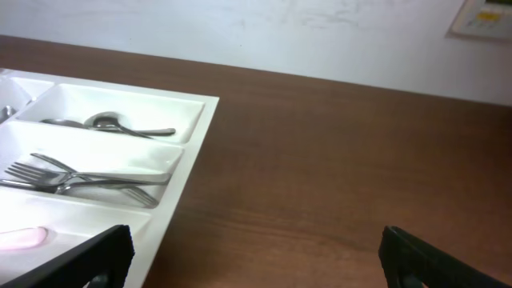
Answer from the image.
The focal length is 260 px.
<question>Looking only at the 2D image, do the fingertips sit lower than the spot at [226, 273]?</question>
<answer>No.</answer>
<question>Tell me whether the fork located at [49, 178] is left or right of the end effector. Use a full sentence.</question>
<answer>In the photo, the fork located at [49, 178] is found to the left of the gripper.</answer>
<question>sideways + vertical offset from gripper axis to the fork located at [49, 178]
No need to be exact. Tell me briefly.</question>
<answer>You'd move 26 cm to the left and 11 cm down.</answer>
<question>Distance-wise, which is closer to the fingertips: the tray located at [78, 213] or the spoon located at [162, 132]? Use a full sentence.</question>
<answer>Looking at the tray and the spoon located at [162, 132], the one closer to the robot's fingers is the tray.</answer>
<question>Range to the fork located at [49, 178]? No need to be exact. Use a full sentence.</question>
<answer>Seen from the camera, the fork located at [49, 178] lies at a depth of 33 cm.</answer>
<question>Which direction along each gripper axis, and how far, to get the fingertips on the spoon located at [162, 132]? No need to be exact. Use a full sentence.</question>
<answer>The gripper should go 15 cm to the left, 8 cm down and 31 cm forward.</answer>
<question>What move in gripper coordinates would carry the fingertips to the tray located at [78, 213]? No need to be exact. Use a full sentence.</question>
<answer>You'd move 18 cm to the left, 11 cm down and 14 cm forward.</answer>
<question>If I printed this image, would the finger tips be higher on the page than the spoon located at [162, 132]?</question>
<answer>No.</answer>
